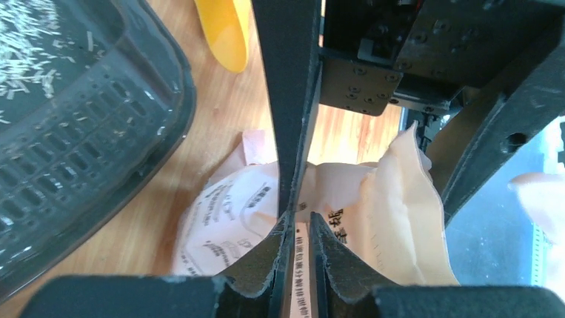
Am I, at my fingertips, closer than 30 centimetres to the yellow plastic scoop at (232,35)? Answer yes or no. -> yes
